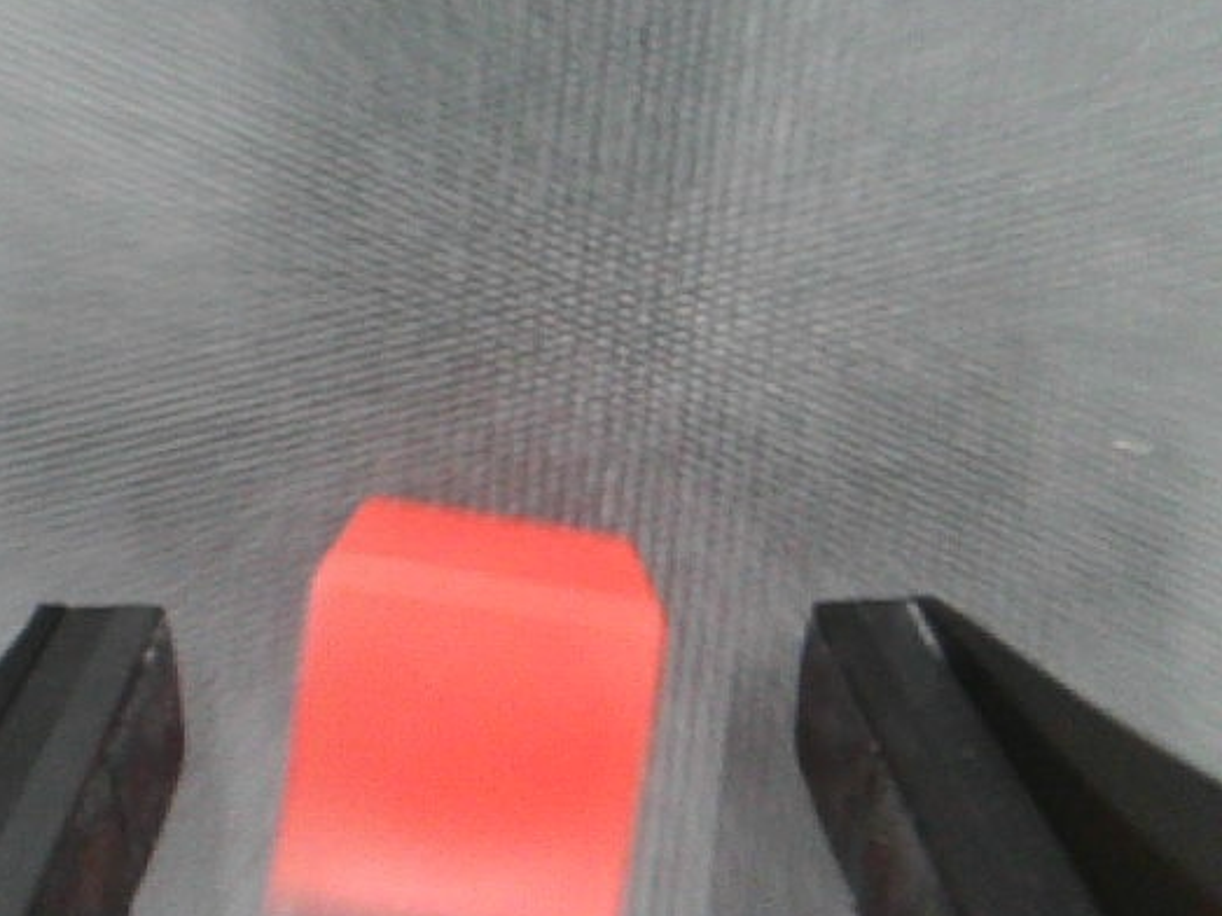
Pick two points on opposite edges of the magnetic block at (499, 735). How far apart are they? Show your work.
True size: about 3.2 cm
Endpoints: (298, 704), (647, 758)
Size in the image = sqrt((647 - 298)^2 + (758 - 704)^2) = 353 px
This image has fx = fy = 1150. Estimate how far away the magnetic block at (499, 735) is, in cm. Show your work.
Depth = focal length * true size / size in the image = 1150 * 3.2 / 353 = 10.4 cm
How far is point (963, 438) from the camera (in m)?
0.136
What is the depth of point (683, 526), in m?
0.137
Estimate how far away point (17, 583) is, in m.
0.137
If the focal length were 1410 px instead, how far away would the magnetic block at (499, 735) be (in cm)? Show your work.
Depth = focal length * true size / size in the image = 1410 * 3.2 / 353 = 12.8 cm
